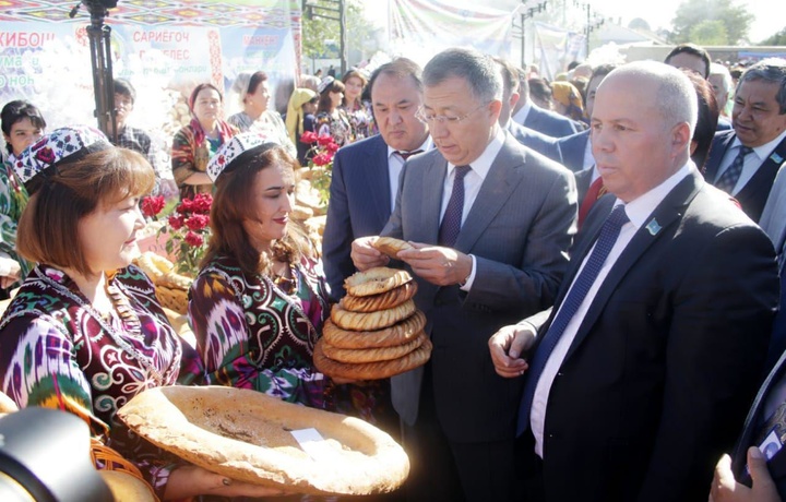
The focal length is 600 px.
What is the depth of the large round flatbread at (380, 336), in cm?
212.3
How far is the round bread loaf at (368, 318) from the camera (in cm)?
213.9
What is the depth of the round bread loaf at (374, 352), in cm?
211.1
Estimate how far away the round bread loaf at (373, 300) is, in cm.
216.6
